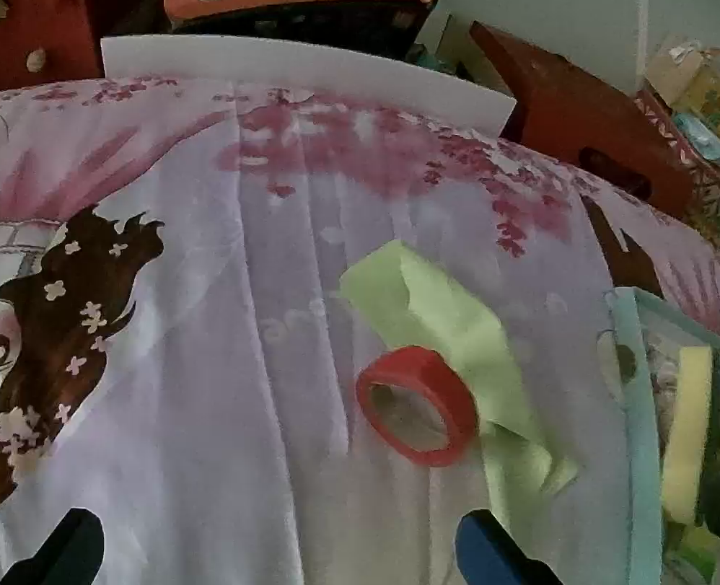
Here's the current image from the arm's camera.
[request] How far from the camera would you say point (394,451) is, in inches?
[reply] 7.7 in, roughly.
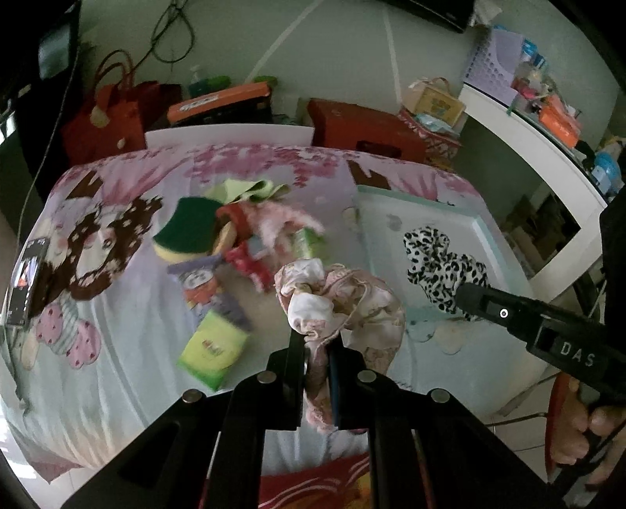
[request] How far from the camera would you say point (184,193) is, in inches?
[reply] 13.2 in, roughly.
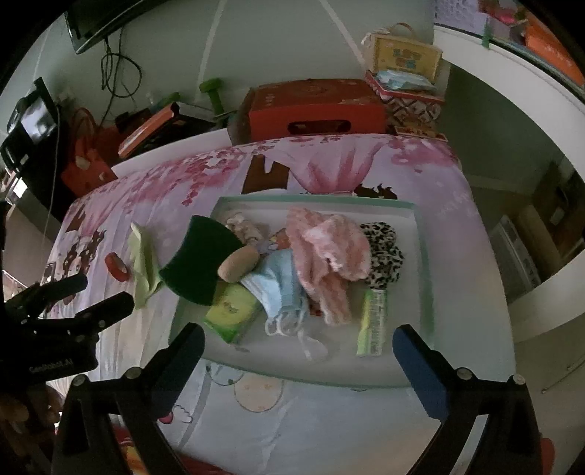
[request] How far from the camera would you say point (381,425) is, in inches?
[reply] 6.4 in, roughly.
